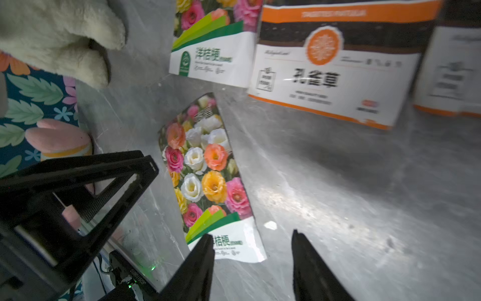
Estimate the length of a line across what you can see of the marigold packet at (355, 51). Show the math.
Actual size ≈ 11.1 cm
Edge pixels: (260, 29), (416, 65)
Size in pixels = √((416 − 260)² + (65 − 29)²) = 160 px
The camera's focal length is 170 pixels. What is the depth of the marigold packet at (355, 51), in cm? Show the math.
Distance = focal length × actual size ÷ size in pixels = 170 × 11.1 ÷ 160 = 11.8 cm
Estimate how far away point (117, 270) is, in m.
0.353
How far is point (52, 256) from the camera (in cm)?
9.5
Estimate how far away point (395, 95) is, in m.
0.107
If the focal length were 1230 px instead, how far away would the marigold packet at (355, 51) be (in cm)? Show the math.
Distance = focal length × actual size ÷ size in pixels = 1230 × 11.1 ÷ 160 = 85.3 cm
